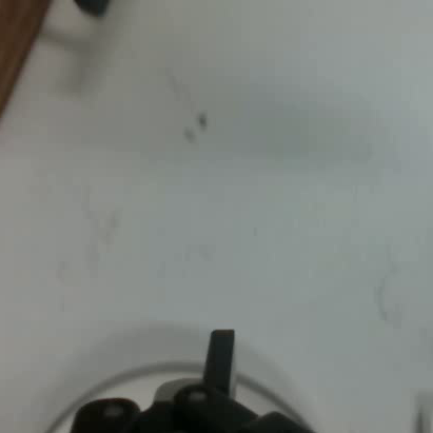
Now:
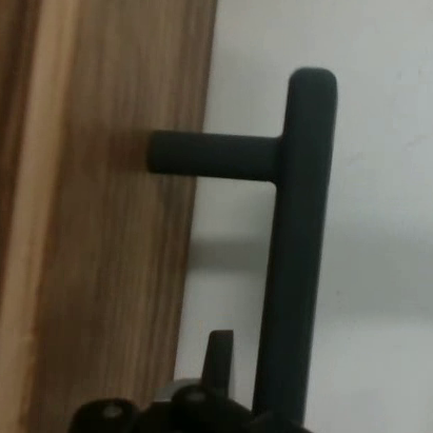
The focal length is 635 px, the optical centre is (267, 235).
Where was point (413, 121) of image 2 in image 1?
out of view
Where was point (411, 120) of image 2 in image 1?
out of view
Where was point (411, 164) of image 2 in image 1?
out of view
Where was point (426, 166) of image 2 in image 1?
out of view
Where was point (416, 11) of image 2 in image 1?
out of view
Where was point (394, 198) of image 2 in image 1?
out of view
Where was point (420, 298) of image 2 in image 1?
out of view
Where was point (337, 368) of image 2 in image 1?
out of view
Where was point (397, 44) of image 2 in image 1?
out of view
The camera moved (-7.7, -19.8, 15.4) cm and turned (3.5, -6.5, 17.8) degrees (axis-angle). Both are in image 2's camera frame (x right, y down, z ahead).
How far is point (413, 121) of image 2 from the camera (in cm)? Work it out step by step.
Same point in image 1: out of view, so can't triangulate
Depth by eye: about 25.3 cm
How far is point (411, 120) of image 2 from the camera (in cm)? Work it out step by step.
Same point in image 1: out of view, so can't triangulate
Depth by eye: about 25.3 cm
